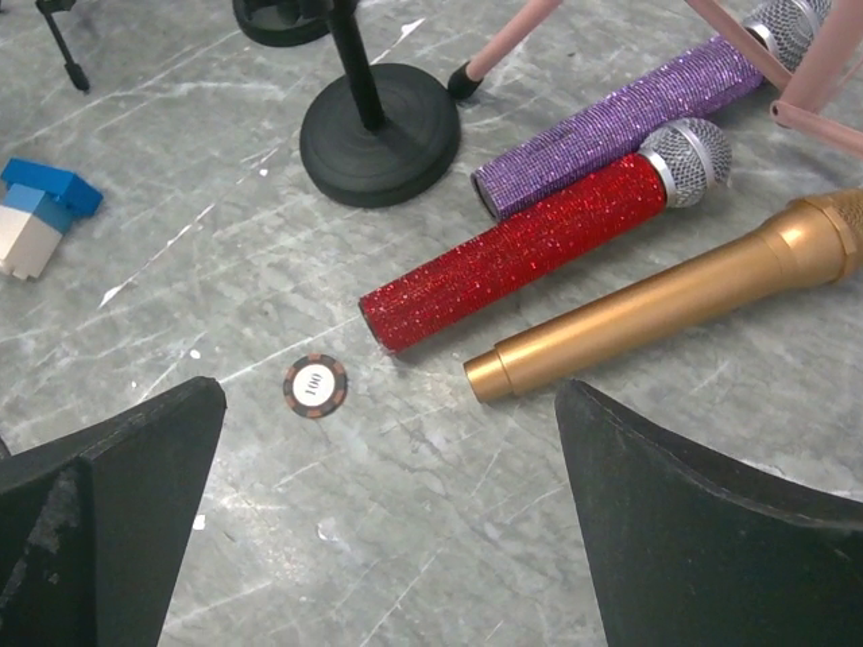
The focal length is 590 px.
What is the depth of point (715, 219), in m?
0.354
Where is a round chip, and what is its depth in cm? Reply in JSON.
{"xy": [314, 384], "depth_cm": 36.0}
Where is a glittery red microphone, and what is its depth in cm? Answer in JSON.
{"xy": [660, 178], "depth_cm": 32.7}
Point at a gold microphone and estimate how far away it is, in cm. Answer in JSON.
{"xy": [831, 232], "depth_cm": 29.3}
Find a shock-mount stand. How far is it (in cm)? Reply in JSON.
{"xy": [378, 147], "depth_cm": 39.6}
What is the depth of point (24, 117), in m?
0.499
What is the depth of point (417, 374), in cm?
35.3
